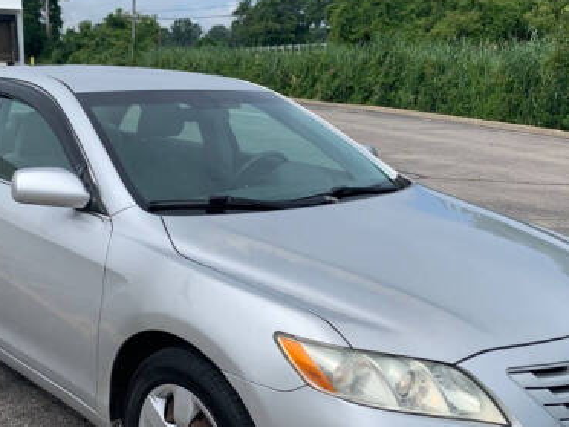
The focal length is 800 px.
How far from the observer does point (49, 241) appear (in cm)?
310

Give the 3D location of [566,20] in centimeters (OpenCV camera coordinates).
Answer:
(630, -430, 1910)

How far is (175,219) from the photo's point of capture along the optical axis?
2.90 meters

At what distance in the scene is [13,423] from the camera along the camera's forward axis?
3508 mm

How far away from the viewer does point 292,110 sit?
14.1 feet

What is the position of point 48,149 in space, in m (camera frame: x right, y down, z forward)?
(-1.02, -0.28, 3.41)

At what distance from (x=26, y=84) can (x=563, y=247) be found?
245 centimetres

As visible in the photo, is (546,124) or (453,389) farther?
(546,124)

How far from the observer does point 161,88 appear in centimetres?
378

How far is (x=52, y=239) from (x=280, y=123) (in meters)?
1.46

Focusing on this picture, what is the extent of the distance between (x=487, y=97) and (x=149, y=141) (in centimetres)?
2124

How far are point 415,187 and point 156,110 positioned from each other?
4.28 ft

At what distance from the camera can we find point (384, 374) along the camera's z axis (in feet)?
7.36

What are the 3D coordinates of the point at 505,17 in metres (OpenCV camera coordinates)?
(14.38, -12.76, 55.40)

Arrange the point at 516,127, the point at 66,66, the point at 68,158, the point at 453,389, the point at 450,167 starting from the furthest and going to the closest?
1. the point at 516,127
2. the point at 450,167
3. the point at 66,66
4. the point at 68,158
5. the point at 453,389

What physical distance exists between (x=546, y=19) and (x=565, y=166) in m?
28.7

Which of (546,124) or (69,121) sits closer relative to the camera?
(69,121)

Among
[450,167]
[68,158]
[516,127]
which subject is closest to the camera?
[68,158]

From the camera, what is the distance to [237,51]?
126 ft

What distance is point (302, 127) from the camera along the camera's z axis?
164 inches

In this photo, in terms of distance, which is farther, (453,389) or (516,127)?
(516,127)

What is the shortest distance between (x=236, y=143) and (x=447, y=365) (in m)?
1.76

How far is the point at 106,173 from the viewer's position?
3074 mm
